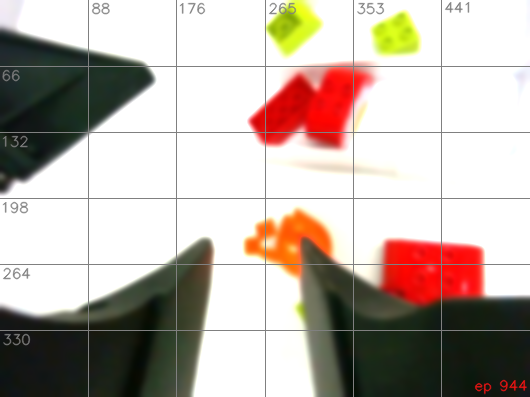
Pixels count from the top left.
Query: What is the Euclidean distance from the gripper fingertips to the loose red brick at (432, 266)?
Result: 126 mm.
